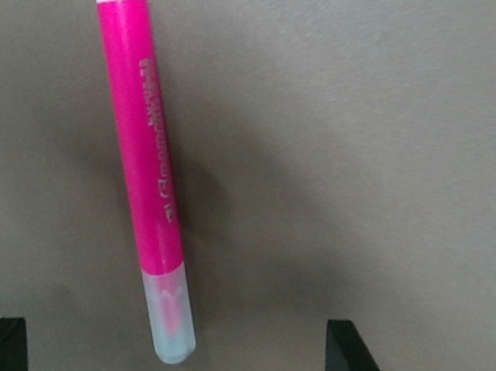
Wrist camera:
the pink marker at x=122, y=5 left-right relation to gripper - Left
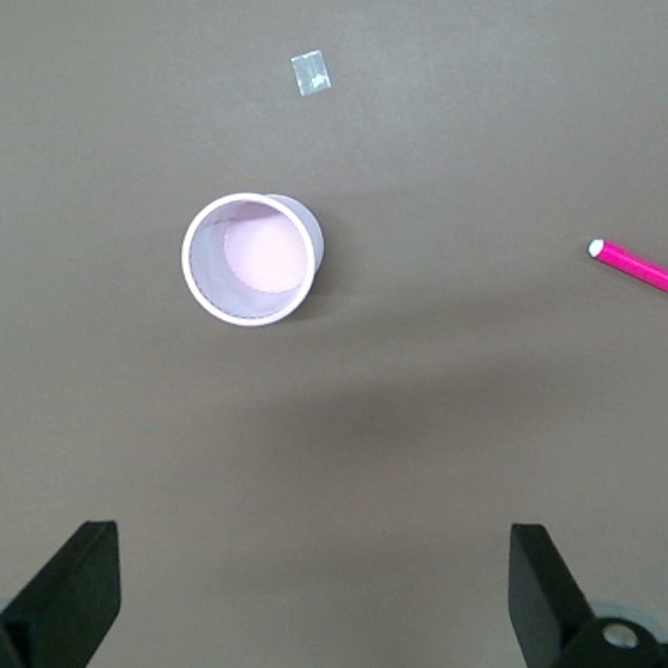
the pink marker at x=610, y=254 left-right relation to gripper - Right
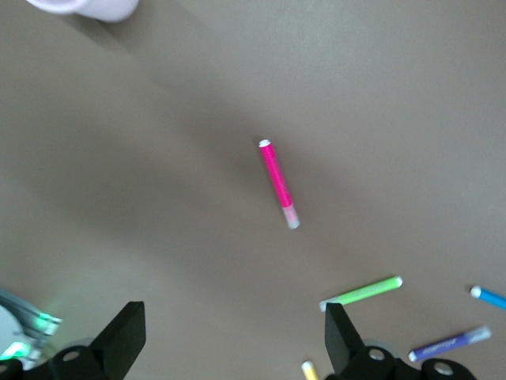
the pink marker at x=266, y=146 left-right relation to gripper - Right
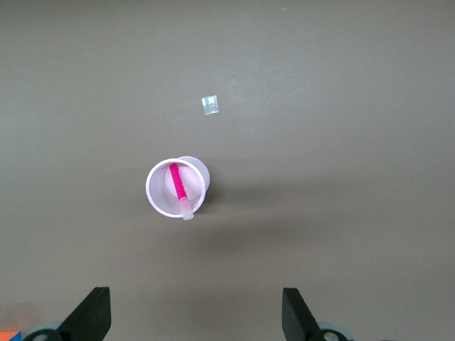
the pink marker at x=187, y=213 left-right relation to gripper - Left
